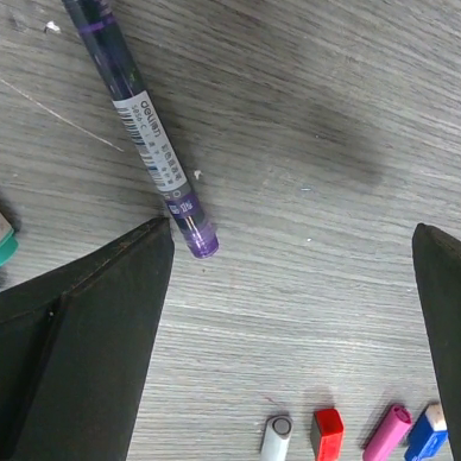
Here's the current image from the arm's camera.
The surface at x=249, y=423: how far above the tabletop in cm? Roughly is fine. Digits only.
0
